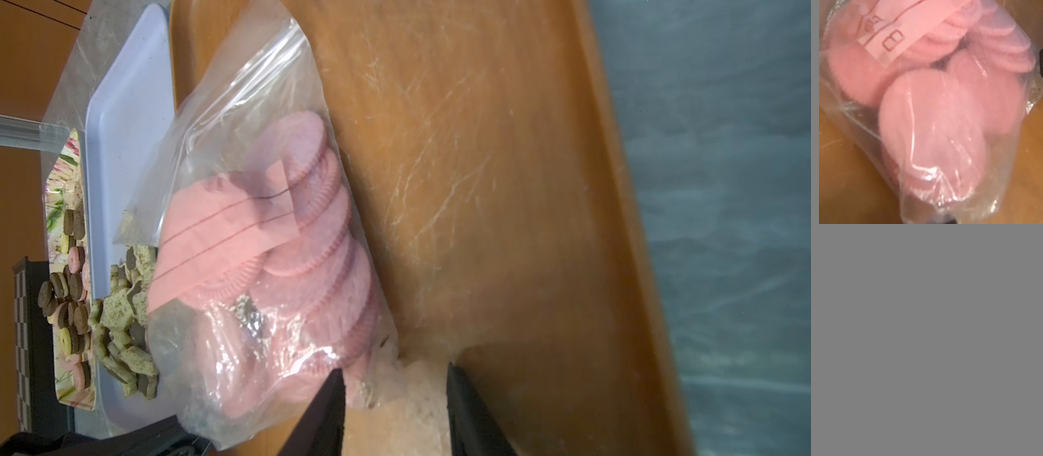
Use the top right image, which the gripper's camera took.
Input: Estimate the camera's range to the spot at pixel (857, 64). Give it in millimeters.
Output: 93 mm
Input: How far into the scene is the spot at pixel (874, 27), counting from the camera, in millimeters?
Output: 92 mm
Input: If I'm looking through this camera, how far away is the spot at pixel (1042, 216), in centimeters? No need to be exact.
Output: 14 cm
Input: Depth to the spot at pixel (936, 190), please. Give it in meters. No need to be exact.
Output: 0.09 m
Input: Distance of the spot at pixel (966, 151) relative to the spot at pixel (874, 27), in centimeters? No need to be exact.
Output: 5 cm
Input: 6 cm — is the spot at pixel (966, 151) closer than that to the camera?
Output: no
